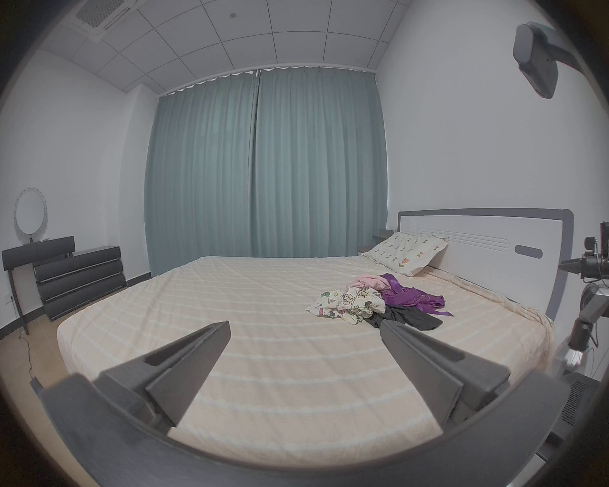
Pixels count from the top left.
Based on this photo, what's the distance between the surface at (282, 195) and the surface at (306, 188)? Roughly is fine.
0.3 meters.

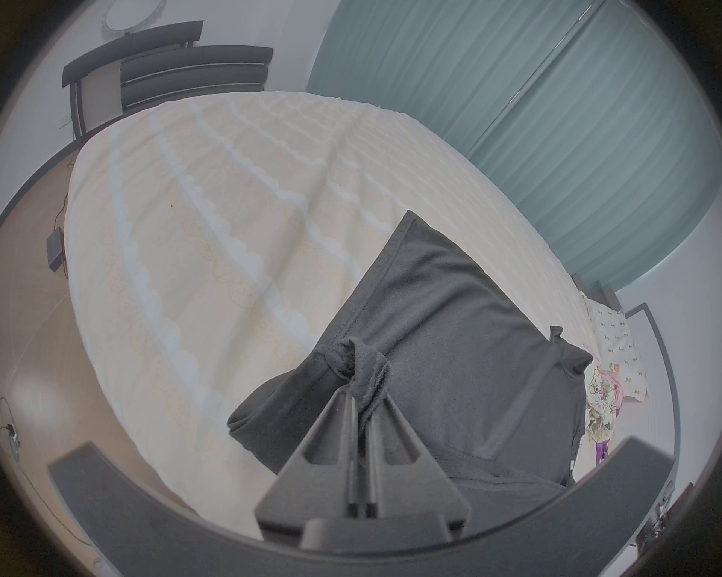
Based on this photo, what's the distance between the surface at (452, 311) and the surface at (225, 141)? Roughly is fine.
0.4 meters.

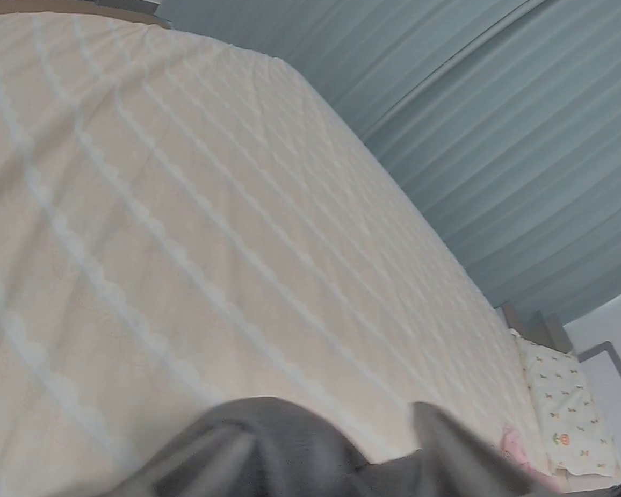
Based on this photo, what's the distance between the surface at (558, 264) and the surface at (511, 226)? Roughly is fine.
0.4 meters.

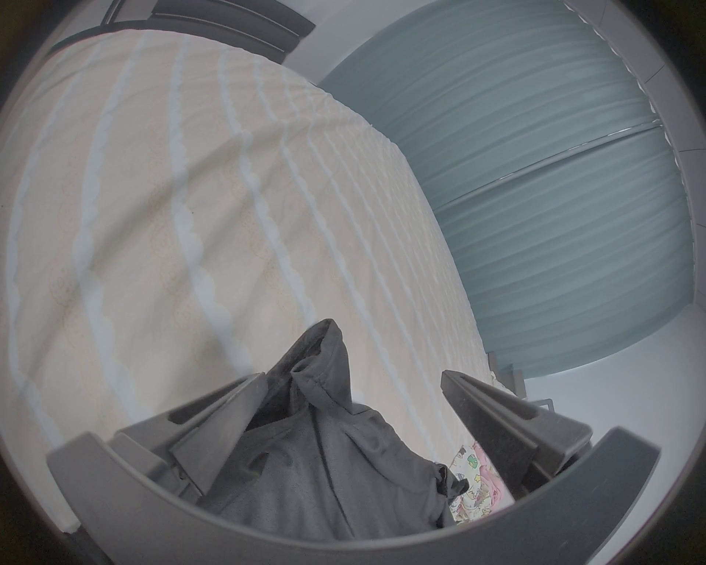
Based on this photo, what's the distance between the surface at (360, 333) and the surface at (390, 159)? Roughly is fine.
0.7 meters.

